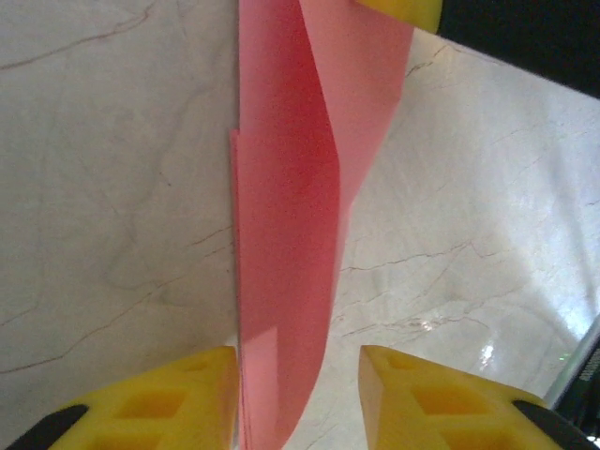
Checking: how far is the spot at (196, 93) from my camera right now?
8.6 centimetres

At what distance from the camera does the spot at (594, 172) appear?
26.5 centimetres

I need to know: is the spot at (153, 187) nearer the camera than the spot at (397, 52) is?
yes

Give me the depth of the spot at (127, 93).
7.7 centimetres

Calculate the distance from the spot at (153, 187) to the spot at (127, 93).
2.0 centimetres

Does the spot at (508, 203) fall at a range of less than 10 centimetres from the camera?
no

So how far is the spot at (479, 296) from the spot at (594, 172)?
16.7 centimetres

What's the range from the camera to the spot at (479, 296)?
18.4 centimetres

